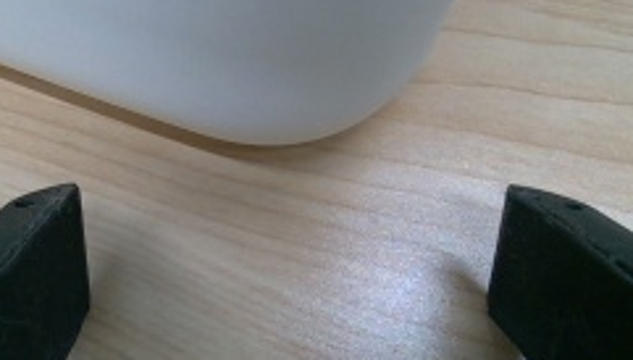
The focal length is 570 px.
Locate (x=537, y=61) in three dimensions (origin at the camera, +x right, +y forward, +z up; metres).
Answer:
(0.050, 0.140, 0.027)

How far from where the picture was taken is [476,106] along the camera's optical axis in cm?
13.1

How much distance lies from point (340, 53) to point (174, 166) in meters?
0.044

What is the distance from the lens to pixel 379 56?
0.308 feet

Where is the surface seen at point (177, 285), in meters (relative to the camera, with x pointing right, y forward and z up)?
(-0.026, 0.102, -0.019)

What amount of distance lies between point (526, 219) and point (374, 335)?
0.109 feet

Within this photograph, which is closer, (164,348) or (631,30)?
(164,348)

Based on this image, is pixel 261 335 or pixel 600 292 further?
pixel 261 335

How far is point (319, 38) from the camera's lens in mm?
84

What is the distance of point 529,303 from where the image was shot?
0.087 m

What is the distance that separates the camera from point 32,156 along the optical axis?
11.1 centimetres

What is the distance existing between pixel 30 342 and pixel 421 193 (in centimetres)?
8.0

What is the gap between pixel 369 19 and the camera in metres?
0.085

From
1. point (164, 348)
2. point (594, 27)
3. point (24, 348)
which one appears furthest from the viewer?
point (594, 27)

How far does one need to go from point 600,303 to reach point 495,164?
2.10 inches

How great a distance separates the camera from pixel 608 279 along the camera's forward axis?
73 mm

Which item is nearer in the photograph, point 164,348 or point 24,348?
point 24,348

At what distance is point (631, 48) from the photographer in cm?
14.6

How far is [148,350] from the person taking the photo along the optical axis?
0.095 m

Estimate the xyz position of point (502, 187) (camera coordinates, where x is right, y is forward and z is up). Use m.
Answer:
(0.037, 0.122, -0.002)

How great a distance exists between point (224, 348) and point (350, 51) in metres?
0.054

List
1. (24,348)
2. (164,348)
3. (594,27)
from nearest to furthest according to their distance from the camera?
(24,348) < (164,348) < (594,27)

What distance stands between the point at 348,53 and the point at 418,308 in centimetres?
4.8
